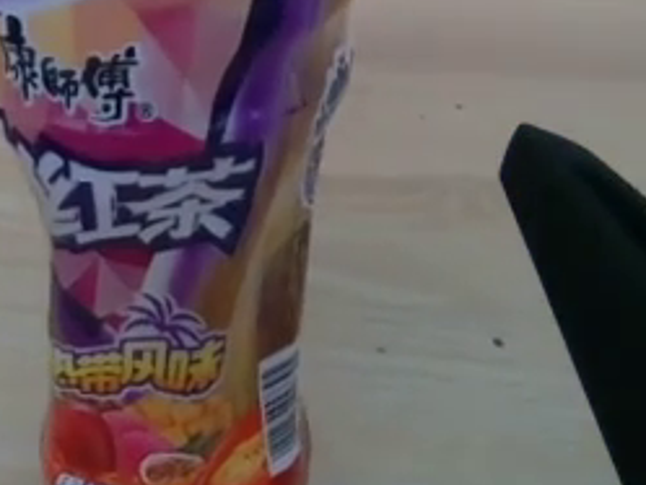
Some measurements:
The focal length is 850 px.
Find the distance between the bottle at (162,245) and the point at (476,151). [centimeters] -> 23.1 cm.
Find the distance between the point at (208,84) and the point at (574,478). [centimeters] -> 16.8 cm.
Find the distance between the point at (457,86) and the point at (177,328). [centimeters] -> 25.8 cm.
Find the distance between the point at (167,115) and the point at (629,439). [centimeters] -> 6.5 cm.
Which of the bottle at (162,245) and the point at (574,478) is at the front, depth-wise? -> The bottle at (162,245).
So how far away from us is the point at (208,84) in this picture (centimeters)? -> 10.9 cm.
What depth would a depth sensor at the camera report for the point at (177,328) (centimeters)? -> 14.4 cm.
